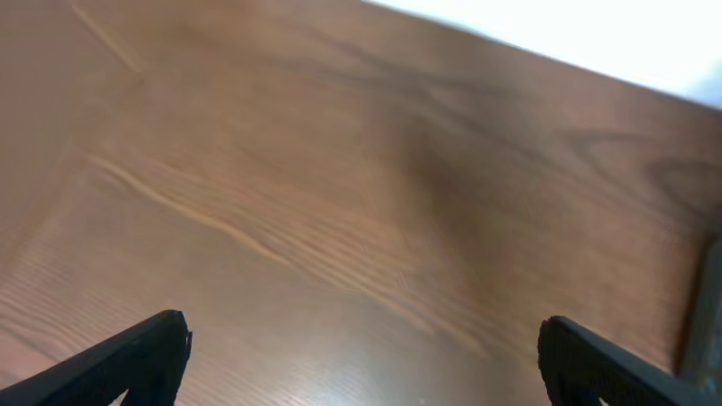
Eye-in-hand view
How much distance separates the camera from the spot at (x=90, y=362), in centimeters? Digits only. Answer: 7
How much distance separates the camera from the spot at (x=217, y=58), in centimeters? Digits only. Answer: 47
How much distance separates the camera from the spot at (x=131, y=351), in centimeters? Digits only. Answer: 8
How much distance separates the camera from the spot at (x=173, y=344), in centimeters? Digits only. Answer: 9
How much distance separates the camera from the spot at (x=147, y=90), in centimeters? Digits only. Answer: 46
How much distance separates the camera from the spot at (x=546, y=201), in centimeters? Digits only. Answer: 39
